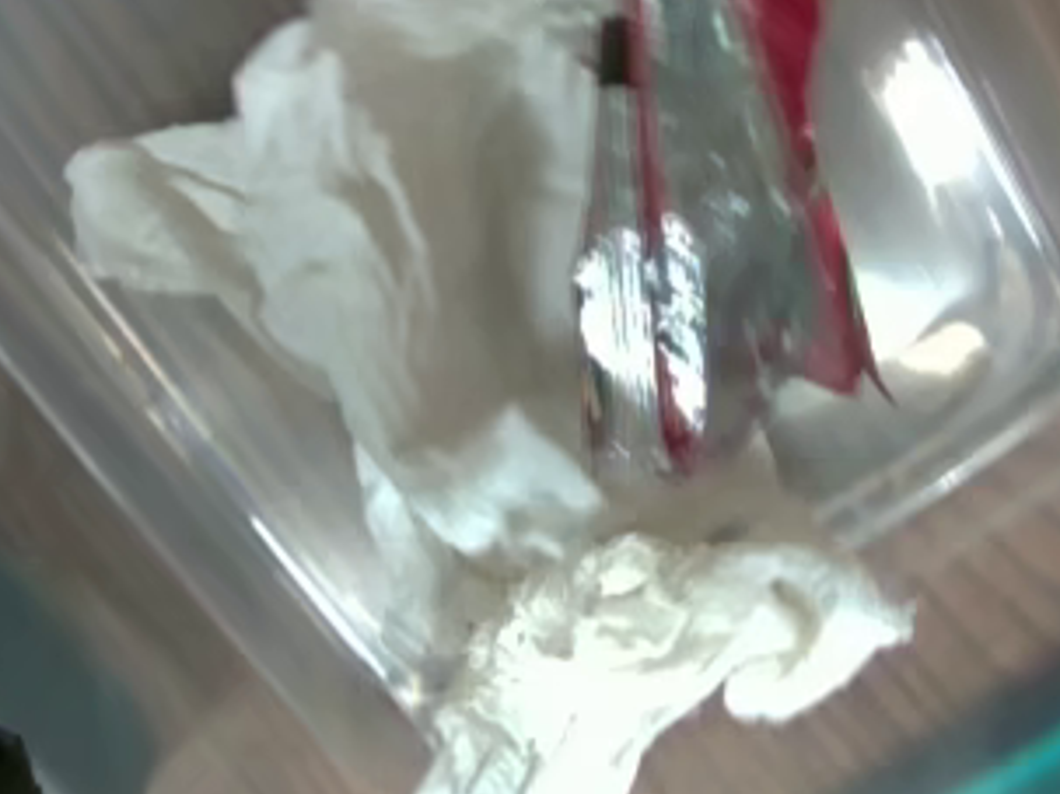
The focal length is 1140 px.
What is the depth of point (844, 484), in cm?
23.3
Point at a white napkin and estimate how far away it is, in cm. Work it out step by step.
Location: (358, 211)
Edge pixels: (308, 17), (686, 712)
Size in pixels = sqrt((686 - 308)**2 + (712 - 17)**2) = 791 px
True size ~ 11.6 cm
Depth = focal length * true size / size in pixels = 1140 * 11.6 / 791 = 16.7 cm
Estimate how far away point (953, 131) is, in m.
0.213
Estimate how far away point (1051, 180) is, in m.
0.214
